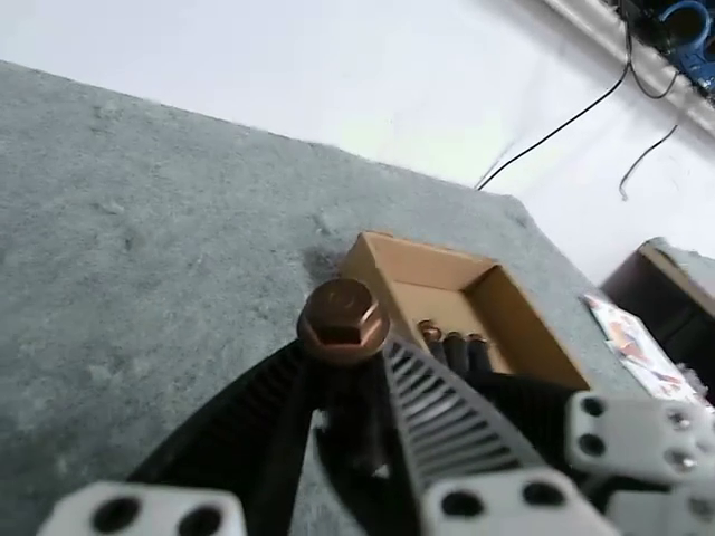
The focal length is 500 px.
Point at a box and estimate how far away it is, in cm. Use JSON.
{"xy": [420, 281], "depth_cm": 47.7}
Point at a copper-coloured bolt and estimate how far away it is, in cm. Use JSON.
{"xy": [343, 324], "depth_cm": 11.0}
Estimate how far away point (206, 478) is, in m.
0.08
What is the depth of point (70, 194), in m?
0.33
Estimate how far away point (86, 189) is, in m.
0.35
